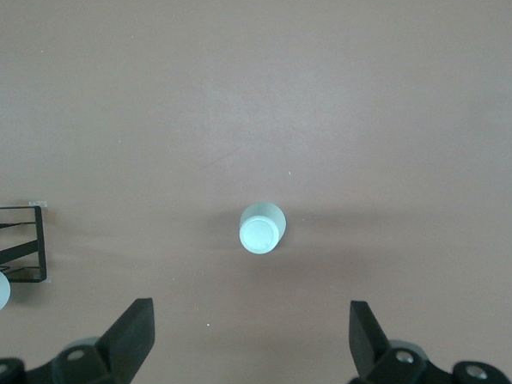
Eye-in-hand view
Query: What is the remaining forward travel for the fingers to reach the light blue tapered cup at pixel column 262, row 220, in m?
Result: about 0.307 m
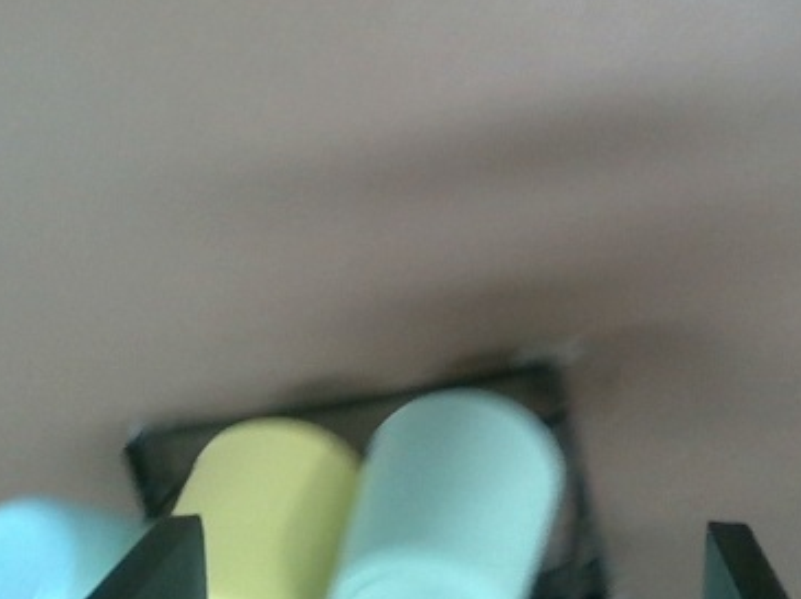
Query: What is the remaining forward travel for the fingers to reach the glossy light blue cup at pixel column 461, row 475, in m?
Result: about 0.119 m
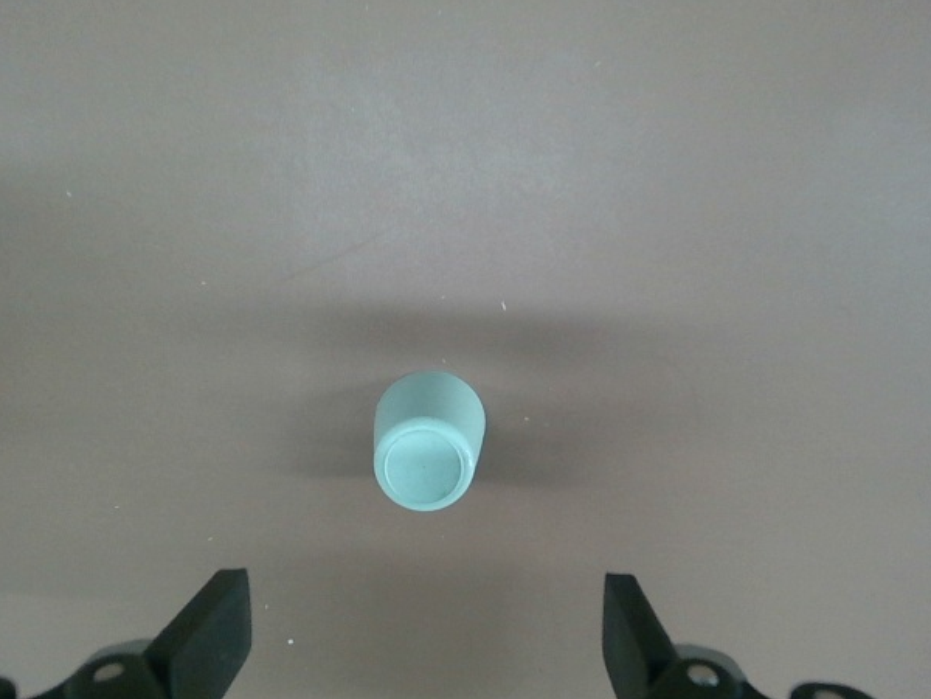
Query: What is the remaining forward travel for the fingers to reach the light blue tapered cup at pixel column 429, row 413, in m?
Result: about 0.183 m
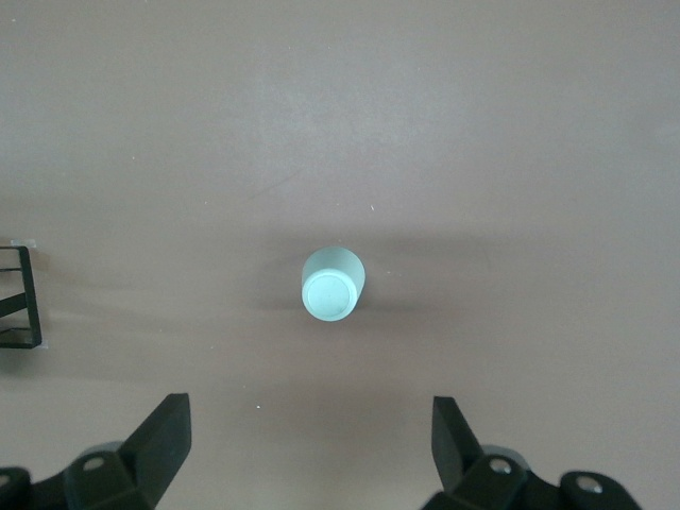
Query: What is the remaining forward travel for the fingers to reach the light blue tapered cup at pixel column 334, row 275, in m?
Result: about 0.254 m
